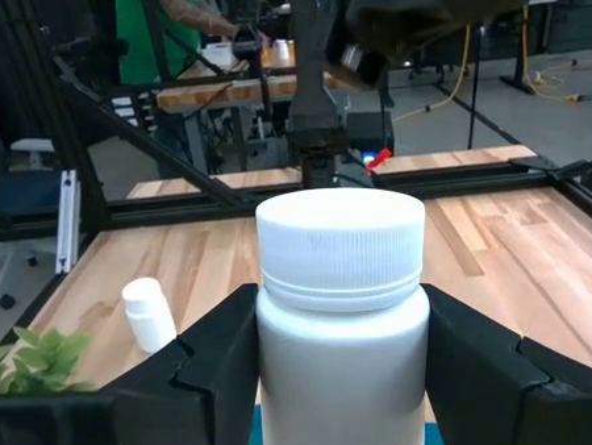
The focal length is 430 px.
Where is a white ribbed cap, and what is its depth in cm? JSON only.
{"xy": [341, 235], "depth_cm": 8.1}
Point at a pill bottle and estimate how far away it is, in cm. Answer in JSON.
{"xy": [341, 304], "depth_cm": 8.4}
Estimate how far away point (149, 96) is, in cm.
161.2
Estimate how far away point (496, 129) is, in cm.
319.7
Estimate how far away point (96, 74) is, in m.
1.59
